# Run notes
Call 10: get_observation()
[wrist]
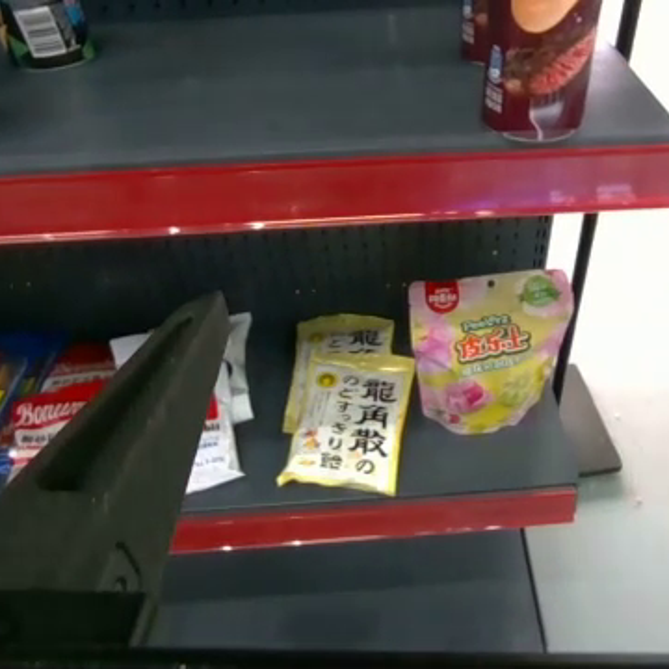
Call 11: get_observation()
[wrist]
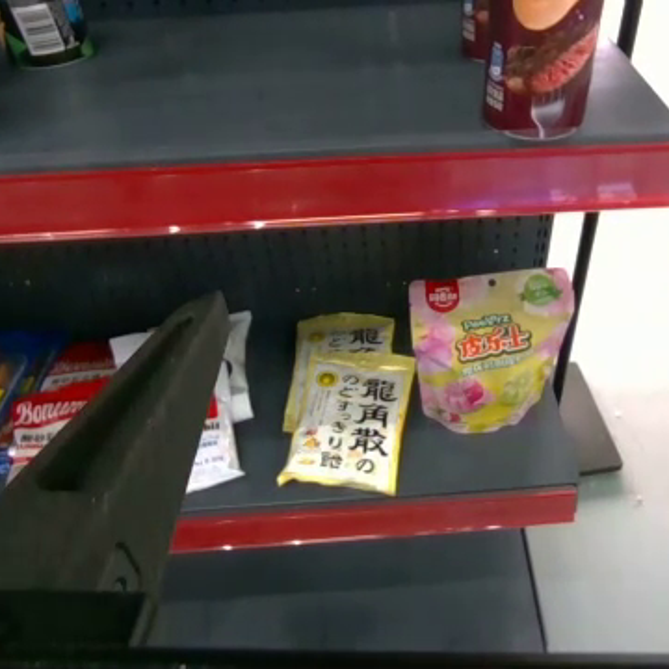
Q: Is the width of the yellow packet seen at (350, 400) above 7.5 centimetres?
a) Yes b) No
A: a
